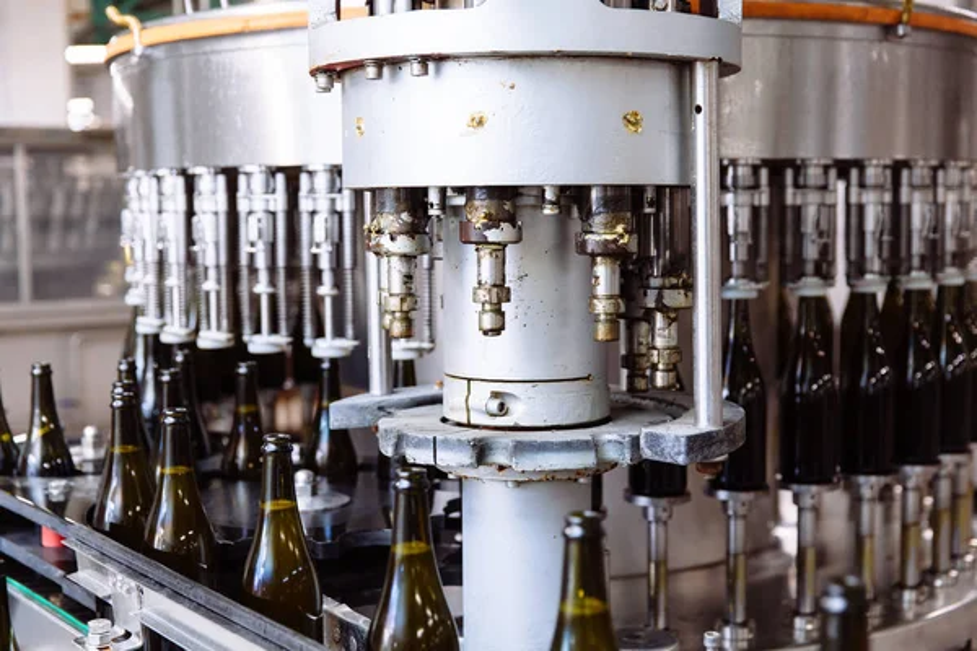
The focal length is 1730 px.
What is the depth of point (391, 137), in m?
1.767
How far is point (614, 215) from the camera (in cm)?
176.1
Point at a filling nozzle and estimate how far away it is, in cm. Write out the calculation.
Pixel: (266, 256)
Endpoints: (261, 166), (271, 352)
Size in the image = sqrt((271 - 261)^2 + (352 - 166)^2) = 186 px
Actual size ≈ 27.2 cm
Distance from the camera = focal length * actual size / size in the image = 1730 * 27.2 / 186 = 253.0 cm
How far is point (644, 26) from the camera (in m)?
1.713
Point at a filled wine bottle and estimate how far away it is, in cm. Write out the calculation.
Pixel: (282, 550)
Endpoints: (271, 435), (290, 627)
Size in the image = sqrt((290 - 271)^2 + (627 - 435)^2) = 193 px
Actual size ≈ 23.9 cm
Distance from the camera = focal length * actual size / size in the image = 1730 * 23.9 / 193 = 214.2 cm
